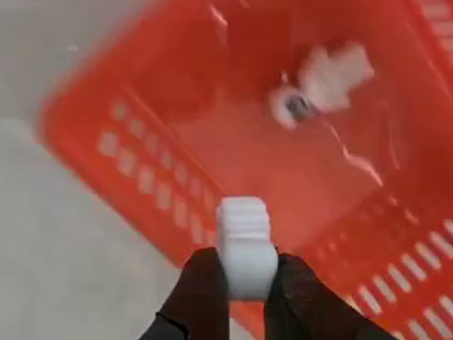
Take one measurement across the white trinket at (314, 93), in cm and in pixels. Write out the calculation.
Physical span ≈ 3.5 cm
Edges: (285, 124), (362, 45)
Span in the image = √((362 - 285)² + (124 - 45)²) = 110 px
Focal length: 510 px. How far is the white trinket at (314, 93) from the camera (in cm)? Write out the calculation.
Depth = focal length × physical span / span in the image = 510 × 3.5 / 110 = 16.2 cm
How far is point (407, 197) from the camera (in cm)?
20.2
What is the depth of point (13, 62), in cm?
16.0
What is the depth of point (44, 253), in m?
0.188
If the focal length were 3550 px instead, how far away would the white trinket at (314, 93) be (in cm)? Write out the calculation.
Depth = focal length × physical span / span in the image = 3550 × 3.5 / 110 = 113.0 cm
